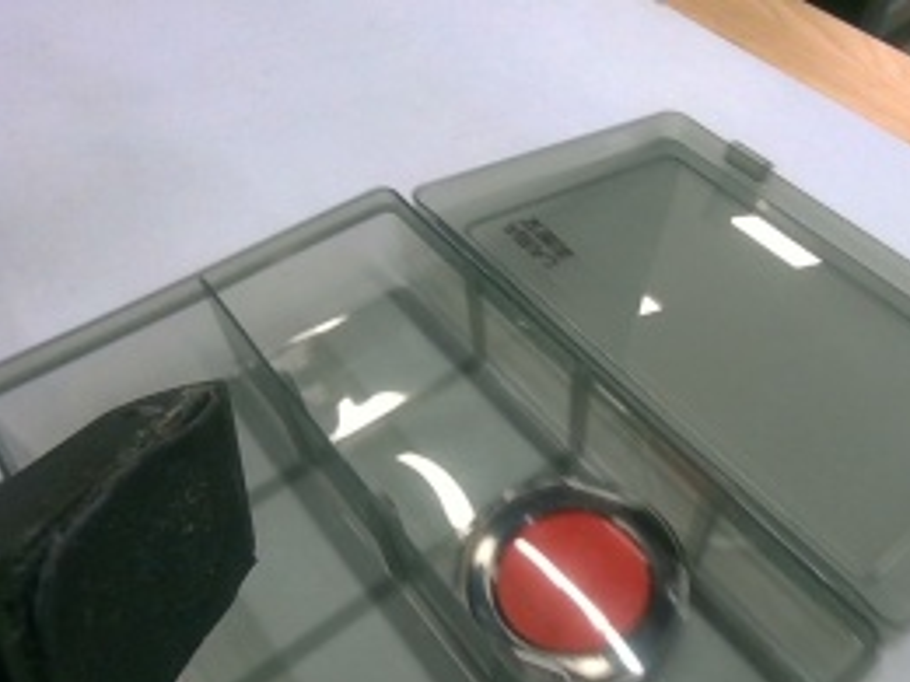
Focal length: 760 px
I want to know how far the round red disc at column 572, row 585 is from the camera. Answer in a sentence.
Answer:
The range from the camera to the round red disc at column 572, row 585 is 20.3 cm.
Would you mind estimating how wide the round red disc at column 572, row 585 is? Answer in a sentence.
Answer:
From the image, the width of the round red disc at column 572, row 585 is estimated at 4.1 cm.
